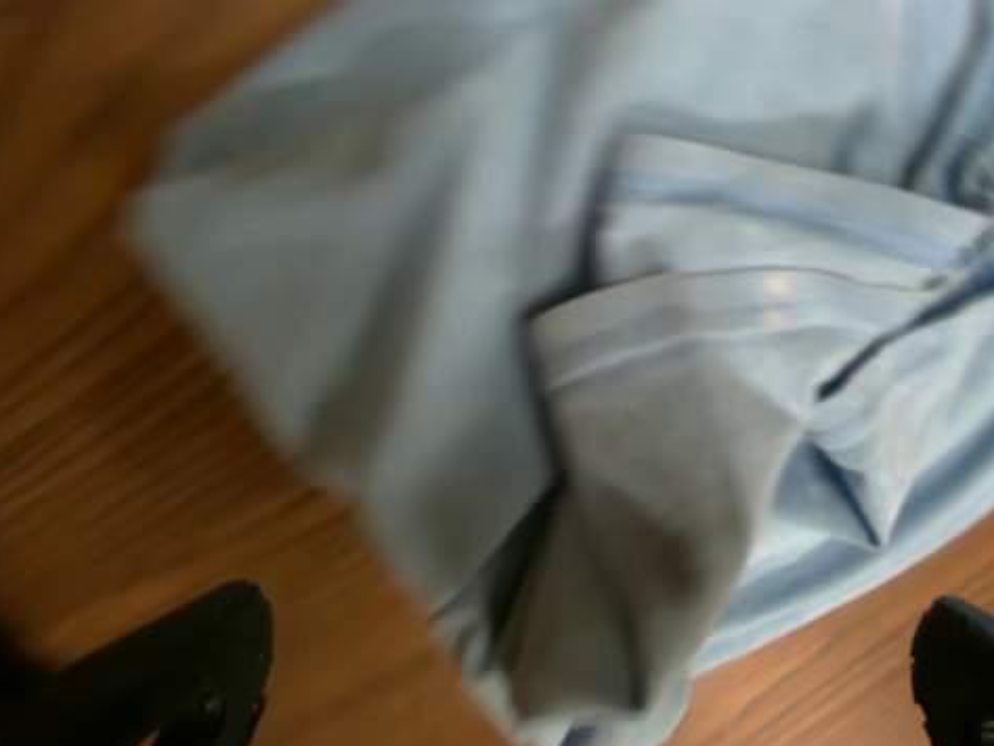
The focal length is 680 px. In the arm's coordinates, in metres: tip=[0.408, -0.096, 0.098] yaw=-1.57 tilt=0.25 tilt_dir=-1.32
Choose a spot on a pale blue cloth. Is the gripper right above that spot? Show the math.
Pale blue cloth: pixel (760, 258)
Where the gripper would land: (513, 381)
Offset right in the image ~ 0.065 m
Offset up in the image ~ 0.029 m
Image right, in the arm's axes = (cos(yaw), sin(yaw)) = (cos(-1.57), sin(-1.57)) = (0.001, -1.000)
Image up, in the arm's axes = (-sin(yaw), cos(yaw)) = (1.000, 0.001)
Move = offset right * image right + offset up * image up = 0.065 * (0.001, -1.000) + 0.029 * (1.000, 0.001) = (0.029, -0.065) m
Goal = tip + move = (0.408, -0.096) + (0.029, -0.065) = (0.437, -0.161) m
Length of the move = sqrt(0.029**2 + (-0.065)**2) = 0.071 m
Lined up (within 0.02 m)? 0.071 >= 0.02, so no
